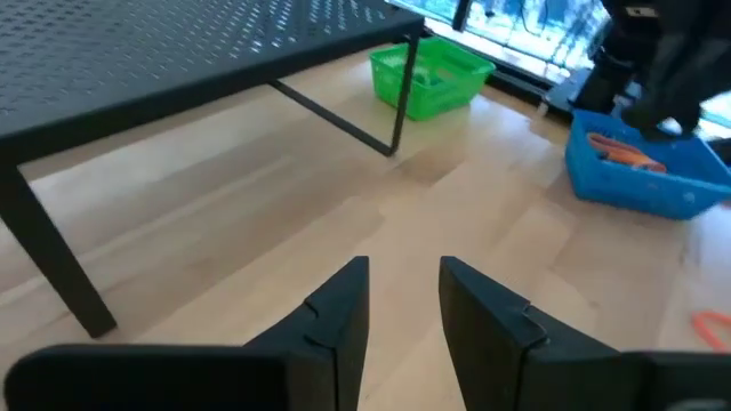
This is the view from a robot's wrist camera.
Depth-wise, which is further back, the point at [495, 323] or the point at [615, 341]?
1: the point at [495, 323] 2: the point at [615, 341]
=> 2
Please tell me the depth of the point at [173, 210] as seen from the camera.
1: 640 millimetres 2: 333 millimetres
=> 2
Is the point at [48, 307] more distant from the camera than 100 millimetres?
1: Yes 2: No
=> 1
Which is closer to the camera if you compare the point at [183, 33] and the point at [409, 285]?
1: the point at [409, 285] 2: the point at [183, 33]
=> 2
What's the camera's distance to the point at [455, 341]?
1: 90 millimetres 2: 45 millimetres
=> 1
